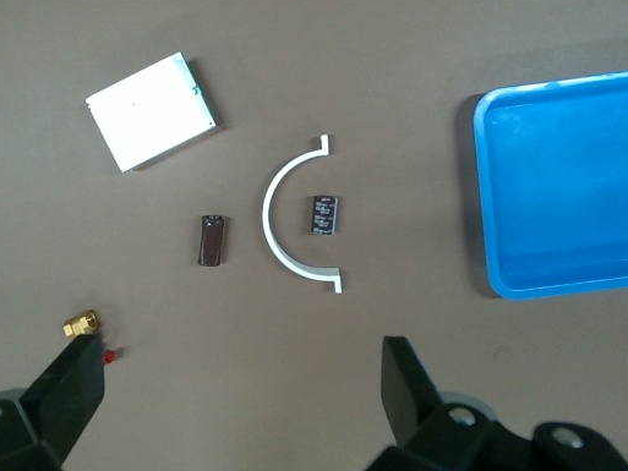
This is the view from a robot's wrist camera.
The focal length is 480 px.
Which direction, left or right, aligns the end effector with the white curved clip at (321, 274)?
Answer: It's right for the white curved clip at (321, 274).
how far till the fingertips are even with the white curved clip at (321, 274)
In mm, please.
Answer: 431mm forward.
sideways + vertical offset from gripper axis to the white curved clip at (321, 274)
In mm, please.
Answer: The in-plane displacement from the gripper axis to the white curved clip at (321, 274) amounts to 72mm to the right and 93mm down.
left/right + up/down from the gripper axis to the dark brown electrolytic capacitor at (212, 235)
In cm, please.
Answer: The gripper should go 6.5cm to the left and 4.2cm down.
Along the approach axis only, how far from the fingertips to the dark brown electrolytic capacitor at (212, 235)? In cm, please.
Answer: 42.9cm in the pointing direction.
